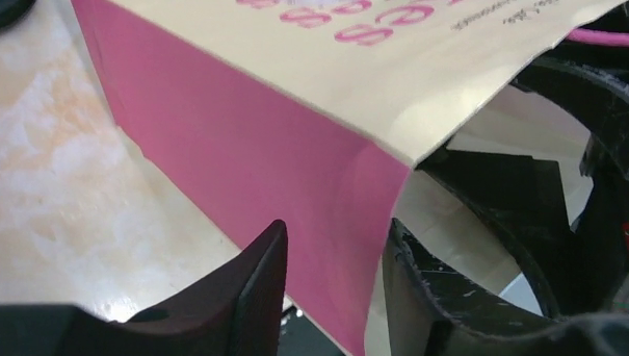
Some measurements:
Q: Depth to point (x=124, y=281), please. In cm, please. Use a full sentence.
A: The camera sees point (x=124, y=281) at a depth of 32.9 cm.
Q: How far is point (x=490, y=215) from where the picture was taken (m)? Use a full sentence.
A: The camera sees point (x=490, y=215) at a depth of 0.224 m.
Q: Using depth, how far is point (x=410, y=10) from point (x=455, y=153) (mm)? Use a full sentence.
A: The distance of point (x=410, y=10) from point (x=455, y=153) is about 116 mm.
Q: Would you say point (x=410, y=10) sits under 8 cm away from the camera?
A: no
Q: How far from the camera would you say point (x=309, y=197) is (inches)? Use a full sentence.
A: The distance from the camera to point (x=309, y=197) is 5.5 in.
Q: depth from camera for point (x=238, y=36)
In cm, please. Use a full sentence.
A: Point (x=238, y=36) lies at roughly 15.9 cm from the camera.
